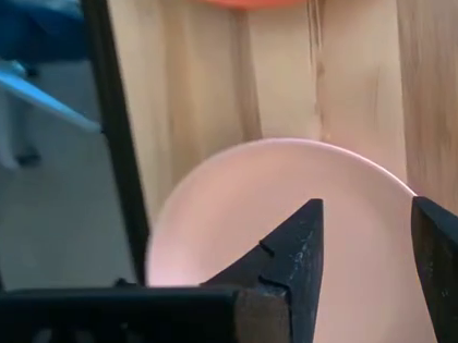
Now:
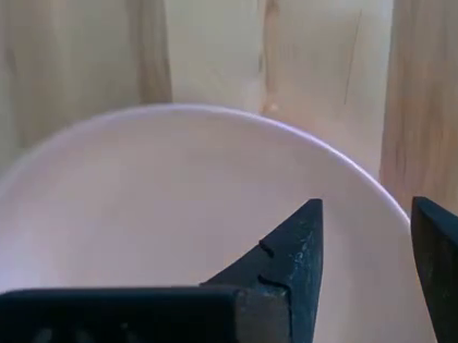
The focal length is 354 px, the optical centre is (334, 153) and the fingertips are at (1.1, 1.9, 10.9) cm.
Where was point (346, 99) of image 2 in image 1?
[376, 125]
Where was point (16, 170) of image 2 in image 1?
[171, 199]
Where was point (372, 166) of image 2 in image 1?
[400, 172]
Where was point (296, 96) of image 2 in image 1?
[342, 127]
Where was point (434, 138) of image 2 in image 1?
[444, 147]
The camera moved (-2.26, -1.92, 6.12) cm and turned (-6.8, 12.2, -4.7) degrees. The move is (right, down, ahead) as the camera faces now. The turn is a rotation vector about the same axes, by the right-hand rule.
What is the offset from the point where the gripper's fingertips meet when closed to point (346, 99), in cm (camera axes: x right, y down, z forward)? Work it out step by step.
In image 1: (376, 125)
Lens distortion: small
Corrected for the turn = (376, 125) rotated by (6.8, -12.2, 4.7) degrees = (304, 83)
Disparity in x = 304 − 346 = -42 px
Pixels from centre = 304 − 334 = -30 px
Depth = (focal length × move right − pixels from centre × move ahead) ÷ disparity = (354 × (-2.26) − (-30) × 6.12) ÷ (-42) = (-800.04 − (-183.6)) ÷ (-42) = -616.44 ÷ (-42) = 14.7 cm
Right of the camera = (x − centre x) × depth ÷ focal length = (346 − 334) × 14.7 ÷ 354 = 0.5 cm
Down from the camera = (y − centre y) × depth ÷ focal length = (99 − 153) × 14.7 ÷ 354 = -2.2 cm
From the fingertips = (right, down, depth) − fingertips = (0.5, -2.2, 14.7) − (1.1, 1.9, 10.9) = (-0.6, -4.1, 3.8) cm
Between the fingers? no
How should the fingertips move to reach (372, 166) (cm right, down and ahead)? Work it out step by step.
In image 1: (400, 172)
Lens distortion: small
Corrected for the turn = (400, 172) rotated by (6.8, -12.2, 4.7) degrees = (324, 132)
Disparity in x = 324 − 372 = -48 px
Pixels from centre = 324 − 334 = -10 px
Depth = (focal length × move right − pixels from centre × move ahead) ÷ disparity = (354 × (-2.26) − (-10) × 6.12) ÷ (-48) = (-800.04 − (-61.2)) ÷ (-48) = -738.84 ÷ (-48) = 15.4 cm
Right of the camera = (x − centre x) × depth ÷ focal length = (372 − 334) × 15.4 ÷ 354 = 1.7 cm
Down from the camera = (y − centre y) × depth ÷ focal length = (166 − 153) × 15.4 ÷ 354 = 0.6 cm
From the fingertips = (right, down, depth) − fingertips = (1.7, 0.6, 15.4) − (1.1, 1.9, 10.9) = (0.6, -1.3, 4.5) cm
Between the fingers? no
